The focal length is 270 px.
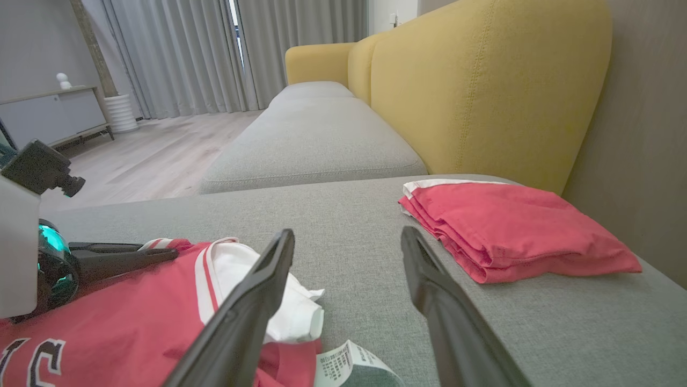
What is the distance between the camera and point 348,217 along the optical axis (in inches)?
13.03

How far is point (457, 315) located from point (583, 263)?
0.252m

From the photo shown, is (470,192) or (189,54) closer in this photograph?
(470,192)

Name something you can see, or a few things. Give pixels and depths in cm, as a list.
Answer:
- yellow backrest [482, 81]: 49.6 cm
- red jersey [123, 322]: 18.9 cm
- white care label [343, 368]: 16.9 cm

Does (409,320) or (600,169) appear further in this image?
(600,169)

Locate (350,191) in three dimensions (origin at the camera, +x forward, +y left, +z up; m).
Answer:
(0.411, -0.011, 0.036)

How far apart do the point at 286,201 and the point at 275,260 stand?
0.302 meters

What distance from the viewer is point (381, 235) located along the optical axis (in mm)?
296

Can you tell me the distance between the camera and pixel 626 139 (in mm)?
490

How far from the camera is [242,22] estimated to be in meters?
3.018

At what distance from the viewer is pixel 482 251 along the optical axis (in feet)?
0.786

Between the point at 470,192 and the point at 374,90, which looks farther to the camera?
the point at 374,90

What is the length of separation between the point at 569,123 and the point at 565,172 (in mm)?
121

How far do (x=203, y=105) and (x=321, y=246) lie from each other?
388.6 centimetres

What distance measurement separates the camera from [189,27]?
2.989 metres

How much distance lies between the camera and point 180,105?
11.043 feet

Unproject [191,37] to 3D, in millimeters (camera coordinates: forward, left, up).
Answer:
(3040, 1790, 2084)

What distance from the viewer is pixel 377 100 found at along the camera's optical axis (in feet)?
4.282
